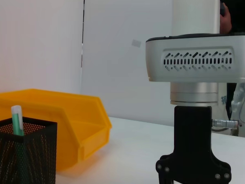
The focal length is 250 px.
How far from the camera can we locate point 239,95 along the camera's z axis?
202.6 centimetres

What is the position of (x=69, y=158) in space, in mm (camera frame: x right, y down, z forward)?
(-90, 113, 424)

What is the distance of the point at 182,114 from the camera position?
0.818 feet

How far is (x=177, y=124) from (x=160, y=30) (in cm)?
59.2

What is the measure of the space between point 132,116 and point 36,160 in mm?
549

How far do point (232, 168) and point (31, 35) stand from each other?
1.838 ft

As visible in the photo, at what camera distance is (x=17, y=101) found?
0.442 m

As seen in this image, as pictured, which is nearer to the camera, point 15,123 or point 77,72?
point 15,123

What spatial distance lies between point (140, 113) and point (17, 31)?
0.452 meters

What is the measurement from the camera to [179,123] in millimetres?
252

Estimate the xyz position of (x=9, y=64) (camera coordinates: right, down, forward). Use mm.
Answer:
(-264, -64, 587)

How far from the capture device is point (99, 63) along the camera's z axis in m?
0.871

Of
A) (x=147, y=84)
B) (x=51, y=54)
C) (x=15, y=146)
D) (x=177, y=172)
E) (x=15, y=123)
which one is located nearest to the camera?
(x=177, y=172)

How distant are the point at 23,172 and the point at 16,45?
388 millimetres

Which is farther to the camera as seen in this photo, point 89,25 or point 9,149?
point 89,25

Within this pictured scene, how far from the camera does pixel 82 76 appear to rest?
2.947 feet

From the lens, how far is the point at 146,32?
2.656 feet

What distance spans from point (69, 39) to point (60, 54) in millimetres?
68

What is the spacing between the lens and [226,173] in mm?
249

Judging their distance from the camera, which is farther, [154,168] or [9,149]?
[154,168]

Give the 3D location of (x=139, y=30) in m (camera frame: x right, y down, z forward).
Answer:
(0.056, -0.201, 0.815)

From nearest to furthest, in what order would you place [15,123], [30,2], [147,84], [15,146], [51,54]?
[15,146], [15,123], [30,2], [51,54], [147,84]

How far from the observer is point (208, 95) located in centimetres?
24.3
